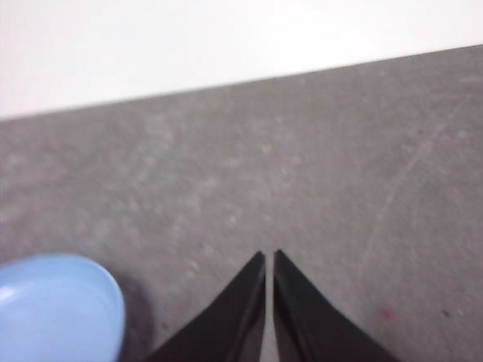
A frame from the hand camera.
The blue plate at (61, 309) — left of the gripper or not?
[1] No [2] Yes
2
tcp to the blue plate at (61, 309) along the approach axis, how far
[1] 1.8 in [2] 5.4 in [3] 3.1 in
2
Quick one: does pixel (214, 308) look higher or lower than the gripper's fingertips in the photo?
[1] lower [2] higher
1
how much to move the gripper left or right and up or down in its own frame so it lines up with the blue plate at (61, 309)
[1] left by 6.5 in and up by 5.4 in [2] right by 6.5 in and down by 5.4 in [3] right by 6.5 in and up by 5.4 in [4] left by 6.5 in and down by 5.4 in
4
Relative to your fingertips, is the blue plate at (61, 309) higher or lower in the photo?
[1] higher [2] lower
2
